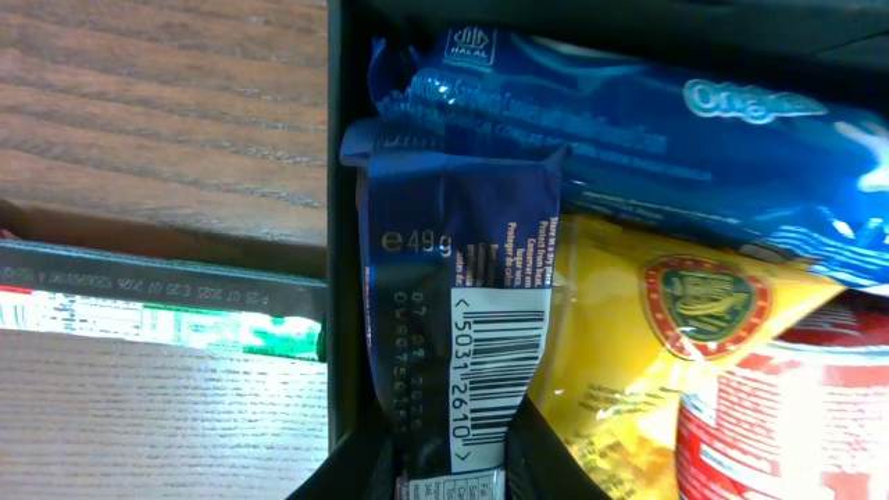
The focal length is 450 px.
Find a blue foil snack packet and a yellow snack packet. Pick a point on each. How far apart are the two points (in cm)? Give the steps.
Blue foil snack packet: at (739, 165), depth ≈ 9.3 cm
Yellow snack packet: at (668, 304), depth ≈ 9.5 cm
Difference in the image plane ≈ 3.2 cm
Depth difference = 9.5 − 9.3 = 0.2 cm
Distance = √(difference in the image plane² + depth difference²) = √(3.2² + 0.2²) = 3.2 cm
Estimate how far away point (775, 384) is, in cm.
12.0
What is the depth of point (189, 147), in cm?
15.8
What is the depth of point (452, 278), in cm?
6.9
